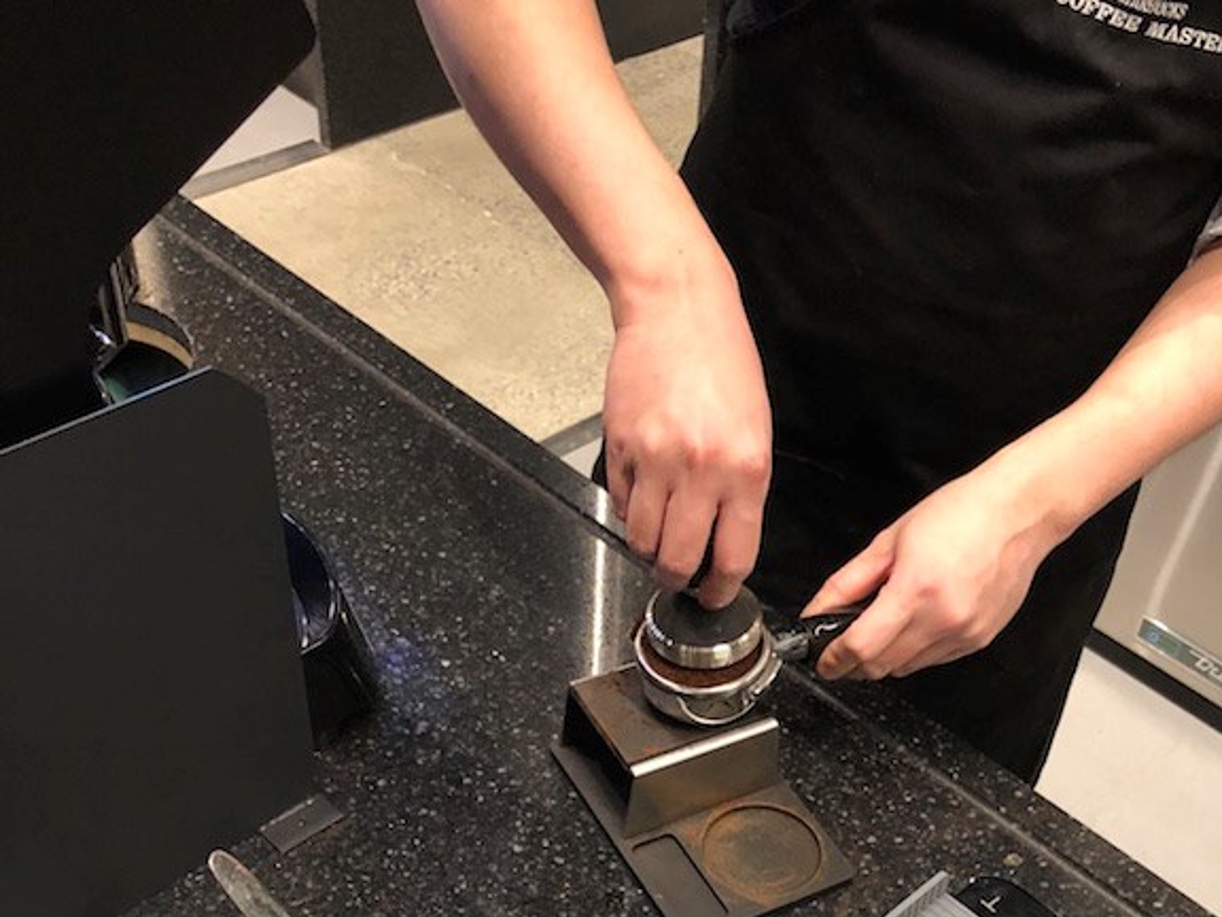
* **measured depth of point (x=77, y=705):** 1.028 m
* **the portafilter z distance from camera:** 1.164 m
* **the stainless steel tamping station depth from viewpoint:** 1.180 m
* **point (x=1108, y=7) observed depth:** 1.341 m
* **point (x=847, y=867) camera depth:** 1.187 m
* **point (x=1140, y=236) range from camera:** 1.420 m
